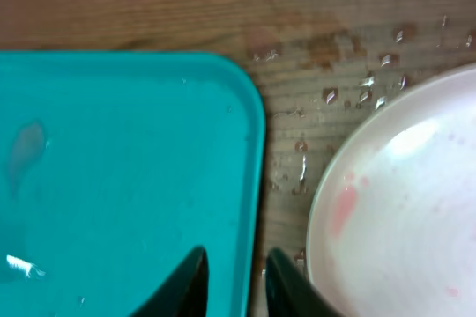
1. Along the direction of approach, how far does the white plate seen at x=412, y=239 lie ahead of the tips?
Approx. 0.052 m
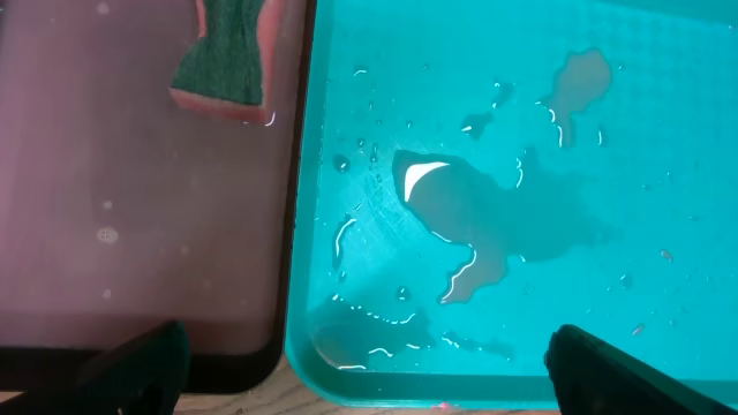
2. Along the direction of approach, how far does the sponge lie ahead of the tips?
Approx. 0.144 m
